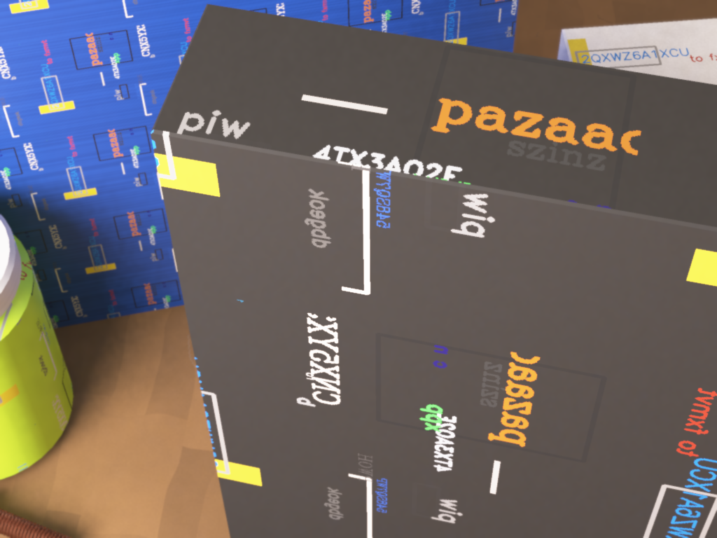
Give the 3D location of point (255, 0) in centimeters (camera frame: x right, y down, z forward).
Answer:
(-3.9, -10.1, 52.0)

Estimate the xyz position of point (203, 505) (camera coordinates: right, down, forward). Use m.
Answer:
(-0.068, 0.103, 0.601)

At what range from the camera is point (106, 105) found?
0.547 meters

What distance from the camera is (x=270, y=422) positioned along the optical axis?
486 mm

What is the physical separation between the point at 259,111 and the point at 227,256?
5.4 cm

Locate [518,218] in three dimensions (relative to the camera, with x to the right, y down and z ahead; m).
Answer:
(0.042, -0.013, 0.365)

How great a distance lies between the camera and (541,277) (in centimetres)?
38.3

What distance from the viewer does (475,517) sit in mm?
508

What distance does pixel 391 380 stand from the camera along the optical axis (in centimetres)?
44.5

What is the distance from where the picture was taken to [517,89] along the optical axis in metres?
0.380

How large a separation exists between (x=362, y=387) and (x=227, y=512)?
0.428ft

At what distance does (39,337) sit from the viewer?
1.859ft

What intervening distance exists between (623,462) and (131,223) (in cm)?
25.7

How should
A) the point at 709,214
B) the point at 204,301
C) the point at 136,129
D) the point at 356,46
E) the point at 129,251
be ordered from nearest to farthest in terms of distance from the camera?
the point at 709,214 → the point at 356,46 → the point at 204,301 → the point at 136,129 → the point at 129,251

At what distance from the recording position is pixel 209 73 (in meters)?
0.385

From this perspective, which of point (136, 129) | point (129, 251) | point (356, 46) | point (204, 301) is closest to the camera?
point (356, 46)

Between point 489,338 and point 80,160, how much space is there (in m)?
0.229

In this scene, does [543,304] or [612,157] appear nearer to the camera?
[612,157]

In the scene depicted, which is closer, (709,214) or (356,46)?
(709,214)

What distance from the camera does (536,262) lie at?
1.240 feet

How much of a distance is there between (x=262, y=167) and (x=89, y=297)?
290 millimetres
